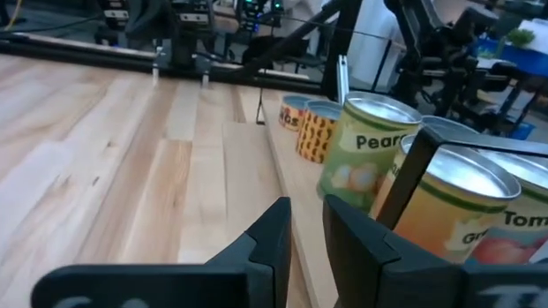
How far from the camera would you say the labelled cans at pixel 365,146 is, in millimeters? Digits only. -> 240
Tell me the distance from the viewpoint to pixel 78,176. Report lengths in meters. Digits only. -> 0.313
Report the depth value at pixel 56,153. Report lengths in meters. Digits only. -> 0.343
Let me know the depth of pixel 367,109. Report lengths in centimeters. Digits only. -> 23.6
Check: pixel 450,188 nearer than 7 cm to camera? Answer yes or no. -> no
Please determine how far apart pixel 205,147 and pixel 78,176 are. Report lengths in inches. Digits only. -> 6.2
